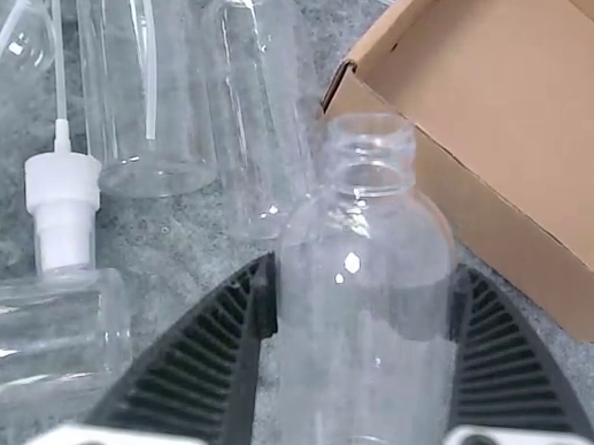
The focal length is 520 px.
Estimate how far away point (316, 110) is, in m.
0.231
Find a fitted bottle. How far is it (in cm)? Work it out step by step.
Pixel: (144, 66)
Edge pixels: (83, 63), (200, 48)
Apparent size = √((200 - 83)² + (63 - 48)²) = 118 px
True size ≈ 4.7 cm
Distance = focal length × true size / apparent size = 520 × 4.7 / 118 = 20.7 cm
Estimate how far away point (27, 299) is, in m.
0.182
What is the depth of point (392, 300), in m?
0.124
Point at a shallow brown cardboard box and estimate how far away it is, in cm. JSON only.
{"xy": [542, 54], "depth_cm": 27.7}
